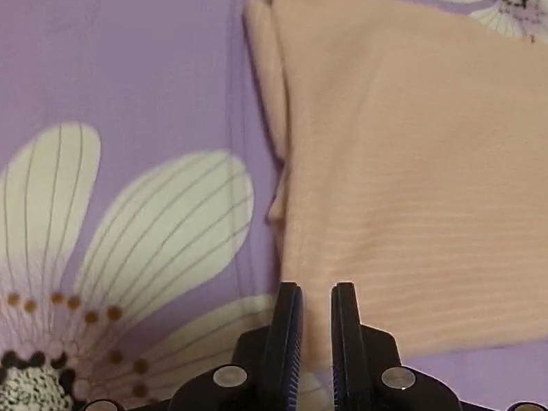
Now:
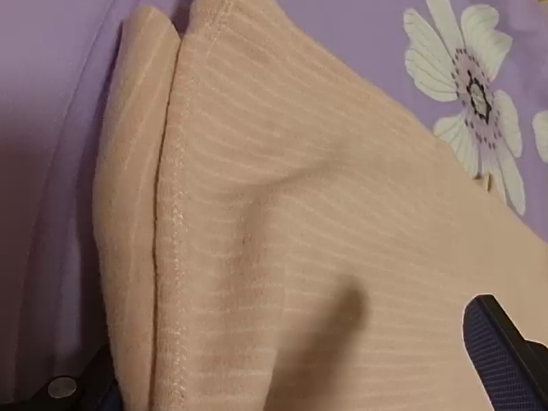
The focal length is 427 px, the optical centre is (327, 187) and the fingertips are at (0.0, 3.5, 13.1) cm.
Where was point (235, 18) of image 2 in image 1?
out of view
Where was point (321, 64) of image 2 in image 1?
out of view
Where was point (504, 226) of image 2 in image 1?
out of view
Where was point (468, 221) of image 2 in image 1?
[508, 57]
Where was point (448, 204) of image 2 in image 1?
[481, 49]
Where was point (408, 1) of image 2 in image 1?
out of view
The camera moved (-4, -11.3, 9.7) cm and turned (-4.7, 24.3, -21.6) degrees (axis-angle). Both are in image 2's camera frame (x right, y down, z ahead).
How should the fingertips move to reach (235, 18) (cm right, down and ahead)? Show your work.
In image 1: out of view, so can't triangulate
Estimated depth: about 12.7 cm
Right of the camera: about -3.0 cm
Down from the camera: about -5.4 cm
From the fingertips = (right, down, depth) - fingertips = (-3.0, -5.4, 12.7) - (0.0, 3.5, 13.1) = (-3.0, -8.9, -0.4) cm
Is that point where the fingertips would close? no
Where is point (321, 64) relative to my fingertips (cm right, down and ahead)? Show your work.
In image 1: out of view, so can't triangulate
Estimated depth: about 16.2 cm
Right of the camera = (x - centre x) * depth / focal length = (321 - 327) * 16.2 / 427 = -0.2 cm
Down from the camera = (y - centre y) * depth / focal length = (64 - 187) * 16.2 / 427 = -4.7 cm
From the fingertips = (right, down, depth) - fingertips = (-0.2, -4.7, 16.2) - (0.0, 3.5, 13.1) = (-0.2, -8.2, 3.1) cm
Is that point where the fingertips would close? no
